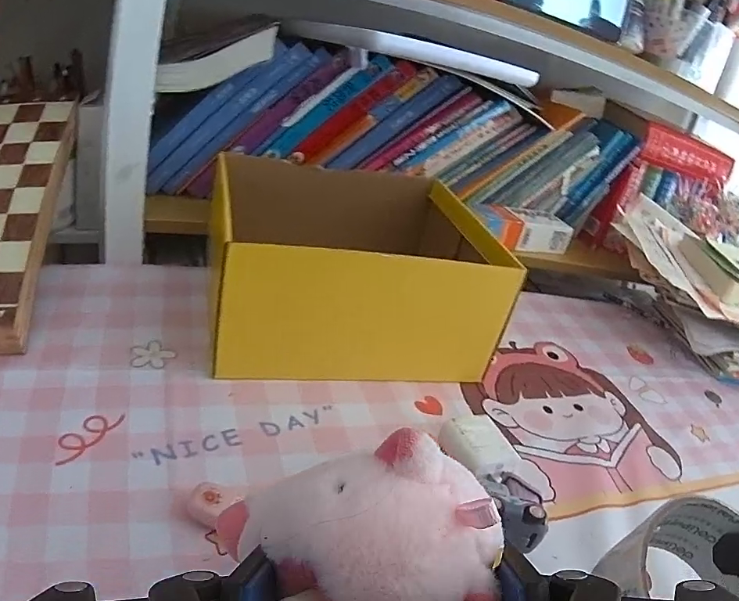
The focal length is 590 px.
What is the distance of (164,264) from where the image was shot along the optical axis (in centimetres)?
59.1

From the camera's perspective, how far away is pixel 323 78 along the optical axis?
62.0cm

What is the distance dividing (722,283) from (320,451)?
1.797 ft

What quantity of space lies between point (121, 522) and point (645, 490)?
41.0 centimetres

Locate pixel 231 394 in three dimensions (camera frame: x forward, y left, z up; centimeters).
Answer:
(43.3, 10.6, -7.0)

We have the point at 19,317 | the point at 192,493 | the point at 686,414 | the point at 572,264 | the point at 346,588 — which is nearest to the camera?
the point at 346,588

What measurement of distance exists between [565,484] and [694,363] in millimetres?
380

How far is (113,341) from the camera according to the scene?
0.46m

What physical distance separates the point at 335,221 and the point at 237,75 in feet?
0.65

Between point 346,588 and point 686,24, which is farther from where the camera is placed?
point 686,24

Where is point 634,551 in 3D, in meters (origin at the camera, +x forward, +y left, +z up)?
(0.187, -0.100, -0.090)

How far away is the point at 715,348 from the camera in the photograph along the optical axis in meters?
0.63

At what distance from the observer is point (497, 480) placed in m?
0.39

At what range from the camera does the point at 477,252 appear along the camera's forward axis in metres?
0.54

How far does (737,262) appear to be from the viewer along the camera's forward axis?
68.7cm

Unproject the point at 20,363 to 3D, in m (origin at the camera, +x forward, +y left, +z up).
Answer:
(0.408, 0.280, -0.039)

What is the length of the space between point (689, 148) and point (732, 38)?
0.800ft

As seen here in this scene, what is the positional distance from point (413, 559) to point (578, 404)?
467 millimetres

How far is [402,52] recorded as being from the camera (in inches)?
19.75

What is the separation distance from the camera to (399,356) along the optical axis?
0.48m

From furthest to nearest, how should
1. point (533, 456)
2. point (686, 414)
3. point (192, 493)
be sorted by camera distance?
point (686, 414) > point (533, 456) > point (192, 493)

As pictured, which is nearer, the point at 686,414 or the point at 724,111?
the point at 686,414

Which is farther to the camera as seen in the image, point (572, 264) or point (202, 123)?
point (572, 264)
